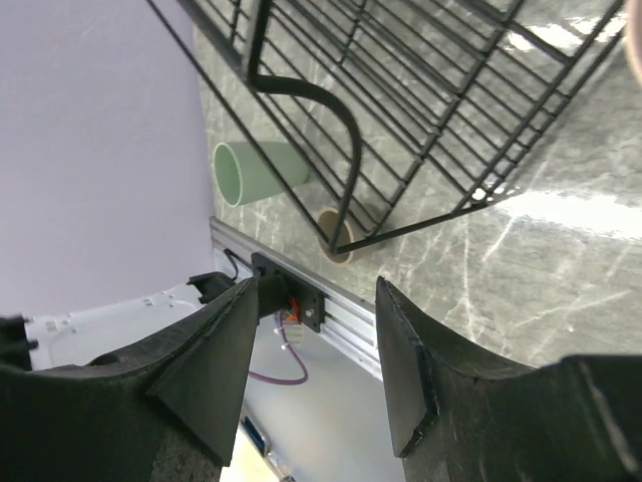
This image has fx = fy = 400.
In the camera's view, would moving the gripper a little to the left bring it sideways nearer to the green cup @ column 244, row 180? -> yes
Would the left arm have the shorter reach to the rack @ column 433, row 95, if arms stood at the photo's left and right edges? -> no
